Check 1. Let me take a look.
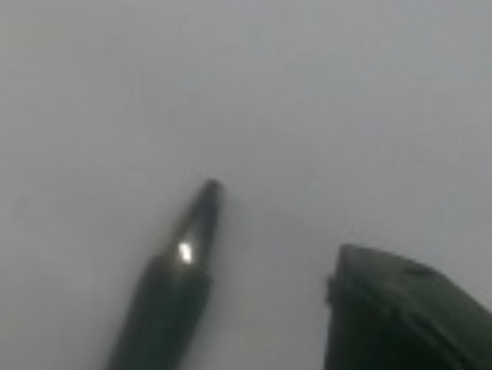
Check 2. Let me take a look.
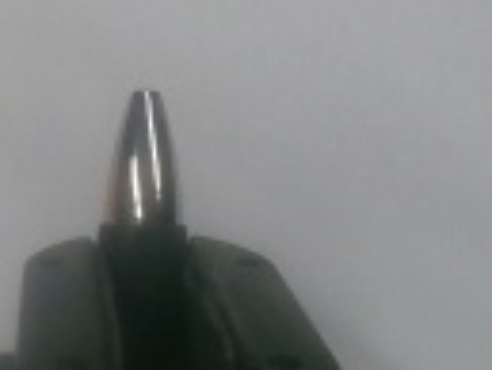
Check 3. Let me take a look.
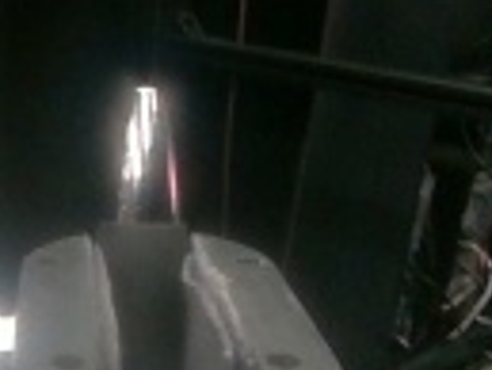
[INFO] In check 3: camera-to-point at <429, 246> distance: 1803 mm
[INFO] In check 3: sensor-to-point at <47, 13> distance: 1028 mm
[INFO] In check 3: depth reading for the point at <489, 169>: 1882 mm
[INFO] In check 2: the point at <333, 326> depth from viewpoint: 166 mm
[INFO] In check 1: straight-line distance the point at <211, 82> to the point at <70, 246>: 40 mm
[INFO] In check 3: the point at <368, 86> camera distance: 1152 mm
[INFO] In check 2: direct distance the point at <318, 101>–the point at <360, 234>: 30 mm
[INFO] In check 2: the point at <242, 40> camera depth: 186 mm
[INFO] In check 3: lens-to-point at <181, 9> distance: 1246 mm
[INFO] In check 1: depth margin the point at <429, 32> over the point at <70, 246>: 25 mm
